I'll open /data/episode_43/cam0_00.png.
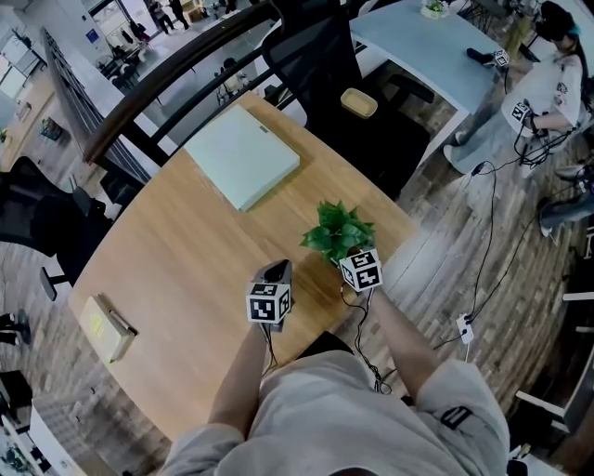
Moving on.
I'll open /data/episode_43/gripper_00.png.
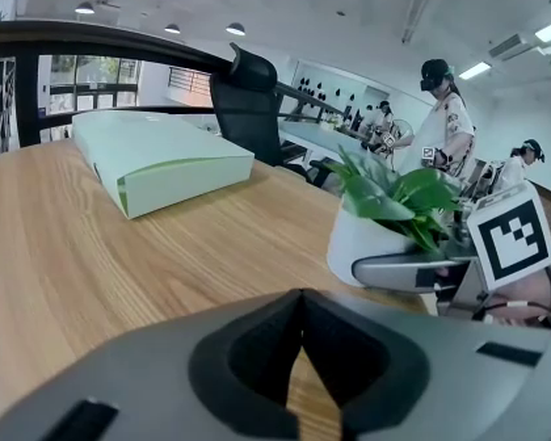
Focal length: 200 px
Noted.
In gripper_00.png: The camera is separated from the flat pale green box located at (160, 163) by 21.6 cm.
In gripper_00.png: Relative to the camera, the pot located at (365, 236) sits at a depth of 18.8 cm.
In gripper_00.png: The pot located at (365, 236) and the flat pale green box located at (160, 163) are 24.6 cm apart.
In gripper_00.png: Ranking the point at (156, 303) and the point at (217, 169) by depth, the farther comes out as the point at (217, 169).
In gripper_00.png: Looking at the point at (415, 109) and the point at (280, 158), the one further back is the point at (415, 109).
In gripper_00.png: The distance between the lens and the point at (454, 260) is 13.2 cm.
